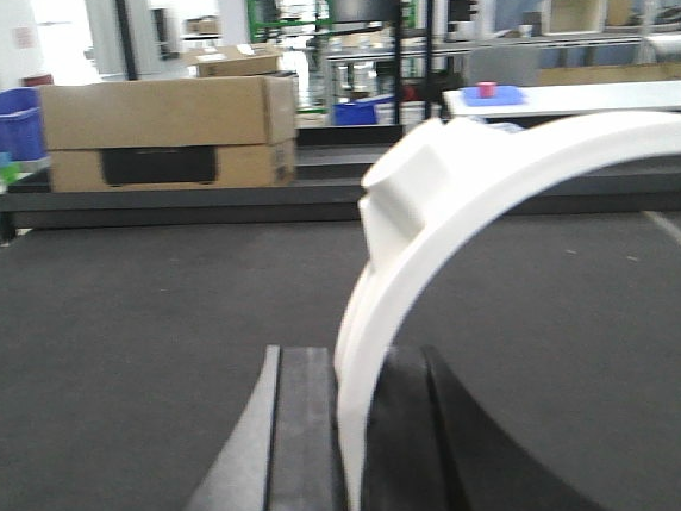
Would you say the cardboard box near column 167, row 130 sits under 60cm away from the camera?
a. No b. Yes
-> a
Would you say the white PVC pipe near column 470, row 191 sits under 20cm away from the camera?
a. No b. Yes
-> b
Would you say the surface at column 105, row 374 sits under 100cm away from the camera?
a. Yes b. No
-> a
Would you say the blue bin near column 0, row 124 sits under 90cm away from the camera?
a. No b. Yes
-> a
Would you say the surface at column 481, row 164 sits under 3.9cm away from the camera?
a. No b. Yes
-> a
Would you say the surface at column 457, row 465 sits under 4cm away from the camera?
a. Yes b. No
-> b
